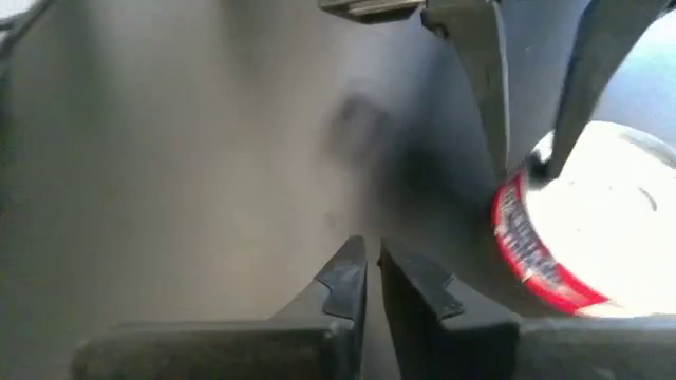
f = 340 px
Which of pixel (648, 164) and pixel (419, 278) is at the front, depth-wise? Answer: When pixel (648, 164) and pixel (419, 278) are compared by distance to the camera, the closer is pixel (419, 278).
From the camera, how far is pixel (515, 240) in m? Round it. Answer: The camera sees pixel (515, 240) at a depth of 0.15 meters.
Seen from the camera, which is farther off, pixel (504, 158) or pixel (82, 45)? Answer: Seen from the camera, of pixel (504, 158) and pixel (82, 45) the further one is pixel (82, 45).
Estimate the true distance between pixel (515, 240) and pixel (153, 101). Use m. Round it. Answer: Pixel (153, 101) lies at a distance from pixel (515, 240) of about 0.20 meters.
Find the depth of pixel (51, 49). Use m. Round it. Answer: The range from the camera to pixel (51, 49) is 0.21 meters.
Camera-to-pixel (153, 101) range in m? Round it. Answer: Measured from the camera, pixel (153, 101) is 0.20 meters away.
